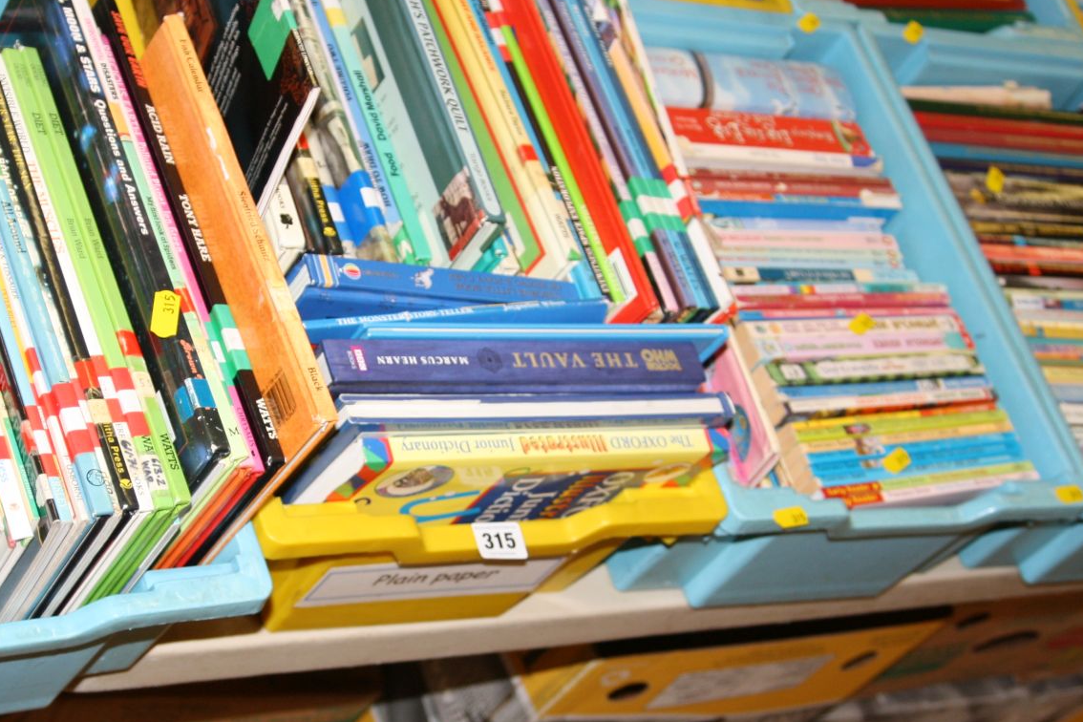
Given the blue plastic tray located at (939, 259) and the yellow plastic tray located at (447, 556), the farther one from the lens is the blue plastic tray.
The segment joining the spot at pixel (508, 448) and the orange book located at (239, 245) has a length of 0.19 m.
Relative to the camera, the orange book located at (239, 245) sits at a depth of 1.20 m.
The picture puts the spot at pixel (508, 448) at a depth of 1.25 m.
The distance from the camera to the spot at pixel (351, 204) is 1.28 m.
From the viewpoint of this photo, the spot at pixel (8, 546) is 1.13 m away.
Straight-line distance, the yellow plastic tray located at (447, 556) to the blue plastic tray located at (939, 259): 0.48 m.
